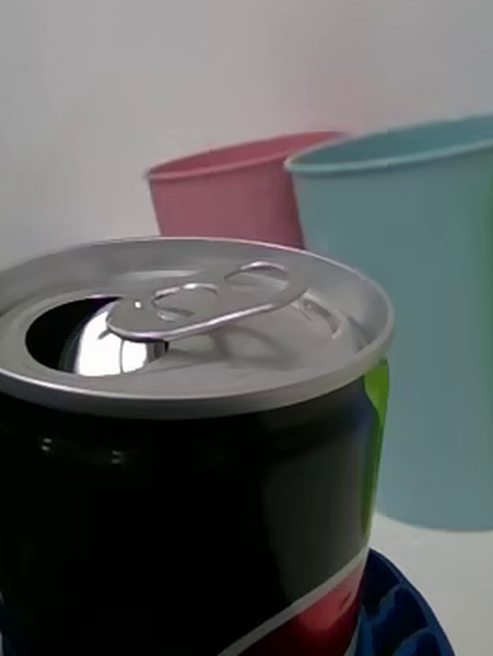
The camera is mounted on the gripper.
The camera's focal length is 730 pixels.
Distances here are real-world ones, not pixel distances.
Question: Straight-line distance, the point at x=121, y=54 to the point at x=453, y=332? Round it. Don't use digits.
Answer: fifty-eight centimetres

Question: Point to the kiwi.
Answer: not in view

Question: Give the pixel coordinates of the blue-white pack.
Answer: can't see any blue-white pack

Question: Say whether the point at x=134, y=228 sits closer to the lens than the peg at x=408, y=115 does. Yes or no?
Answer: not in the image

Question: Is there a pink bin in view? Yes or no?
Answer: yes

Question: Where in the image can you see a light blue bin?
Answer: x=449, y=312

